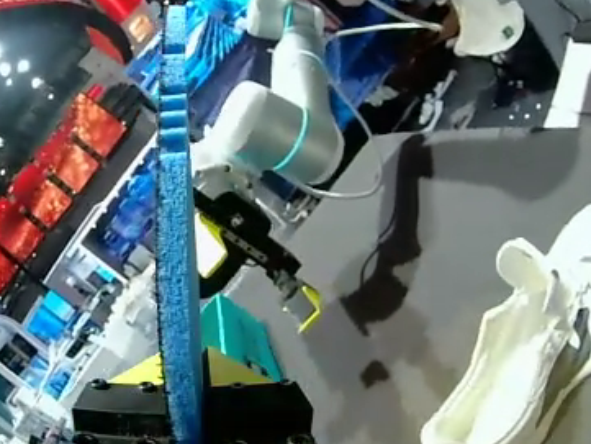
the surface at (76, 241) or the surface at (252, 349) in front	surface at (252, 349)
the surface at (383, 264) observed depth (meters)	0.6
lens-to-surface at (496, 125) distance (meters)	1.7
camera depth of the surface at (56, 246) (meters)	5.4
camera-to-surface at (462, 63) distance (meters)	2.5
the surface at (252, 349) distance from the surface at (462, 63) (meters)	2.9
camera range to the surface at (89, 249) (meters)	5.6
